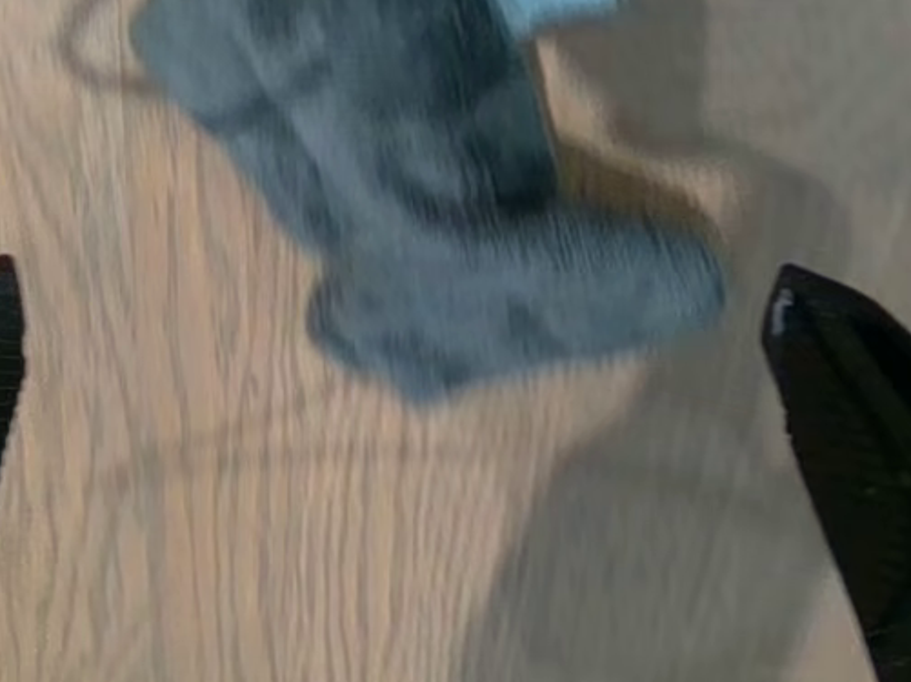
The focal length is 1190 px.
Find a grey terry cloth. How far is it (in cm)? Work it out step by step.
Location: (324, 42)
Edge pixels: (280, 223), (517, 35)
Span in pixels = √((517 - 280)² + (223 - 35)²) = 303 px
Actual span ≈ 7.6 cm
Depth = focal length × actual span / span in pixels = 1190 × 7.6 / 303 = 29.8 cm
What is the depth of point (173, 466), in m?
0.423
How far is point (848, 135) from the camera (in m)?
0.313
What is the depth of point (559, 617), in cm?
42.4
